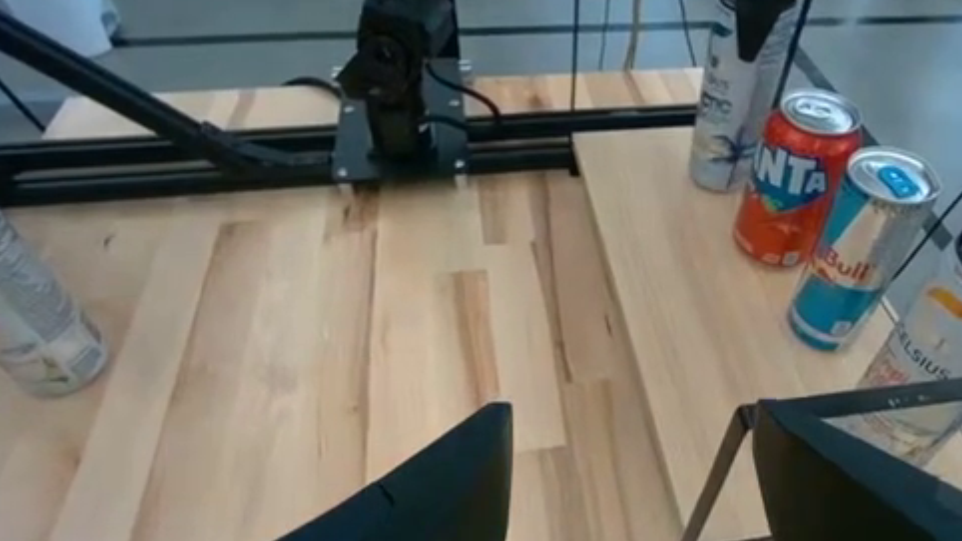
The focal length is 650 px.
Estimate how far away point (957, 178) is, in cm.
210.4
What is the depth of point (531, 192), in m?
0.623
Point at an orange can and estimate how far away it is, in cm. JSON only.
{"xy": [813, 122], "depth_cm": 42.5}
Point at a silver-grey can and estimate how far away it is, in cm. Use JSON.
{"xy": [14, 312], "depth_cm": 39.2}
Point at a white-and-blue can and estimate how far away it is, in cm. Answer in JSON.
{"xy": [889, 190], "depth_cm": 36.0}
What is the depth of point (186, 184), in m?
0.594
